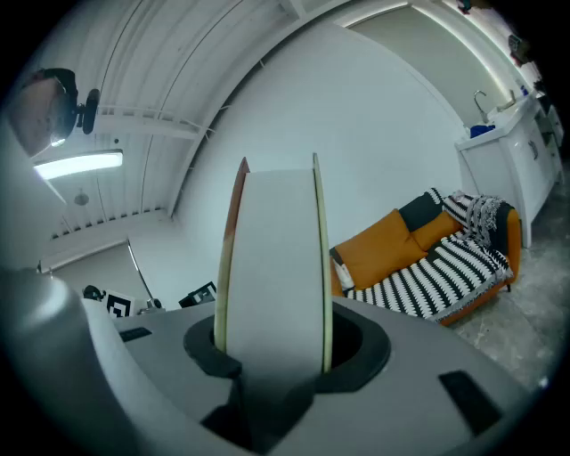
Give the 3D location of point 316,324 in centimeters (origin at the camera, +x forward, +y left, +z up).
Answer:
(6.4, -1.7, -5.4)

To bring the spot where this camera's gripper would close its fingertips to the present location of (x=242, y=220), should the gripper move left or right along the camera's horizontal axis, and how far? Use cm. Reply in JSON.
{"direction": "left", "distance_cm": 2.2}

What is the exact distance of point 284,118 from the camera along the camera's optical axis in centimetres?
107.0

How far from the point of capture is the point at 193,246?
2.385 m

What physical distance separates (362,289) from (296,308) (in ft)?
3.196

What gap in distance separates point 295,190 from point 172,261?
296.9 cm

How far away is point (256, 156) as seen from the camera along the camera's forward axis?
130.4 centimetres

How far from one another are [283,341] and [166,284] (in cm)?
286.6

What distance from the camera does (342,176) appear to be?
3.284 ft

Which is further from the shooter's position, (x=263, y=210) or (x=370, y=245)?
(x=370, y=245)

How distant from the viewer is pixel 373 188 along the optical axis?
3.000ft

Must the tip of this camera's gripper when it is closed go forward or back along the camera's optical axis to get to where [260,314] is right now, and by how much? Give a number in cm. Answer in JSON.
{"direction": "back", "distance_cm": 3.8}

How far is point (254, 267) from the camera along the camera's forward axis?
0.255 ft

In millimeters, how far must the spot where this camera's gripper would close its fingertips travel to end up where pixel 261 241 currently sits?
50

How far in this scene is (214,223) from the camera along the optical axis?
1.881 metres

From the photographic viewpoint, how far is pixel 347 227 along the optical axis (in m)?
1.075

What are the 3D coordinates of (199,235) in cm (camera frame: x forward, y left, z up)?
(217.3, 154.8, -15.5)

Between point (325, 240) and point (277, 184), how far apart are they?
0.052m

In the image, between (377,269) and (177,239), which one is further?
(177,239)

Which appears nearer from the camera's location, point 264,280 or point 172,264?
point 264,280

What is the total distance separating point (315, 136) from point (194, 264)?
2852 millimetres

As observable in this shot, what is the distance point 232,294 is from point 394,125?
1.353m

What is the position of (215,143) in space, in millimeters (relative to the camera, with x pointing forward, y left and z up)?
(1501, 932, 1104)

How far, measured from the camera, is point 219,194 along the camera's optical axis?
168.1 cm

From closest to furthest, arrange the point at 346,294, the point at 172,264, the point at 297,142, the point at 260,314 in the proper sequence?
the point at 260,314 → the point at 346,294 → the point at 297,142 → the point at 172,264

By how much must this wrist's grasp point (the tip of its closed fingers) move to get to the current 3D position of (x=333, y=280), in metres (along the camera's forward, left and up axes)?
(0.799, -0.355, -0.339)

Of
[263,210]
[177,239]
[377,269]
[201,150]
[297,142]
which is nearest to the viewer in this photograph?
[263,210]
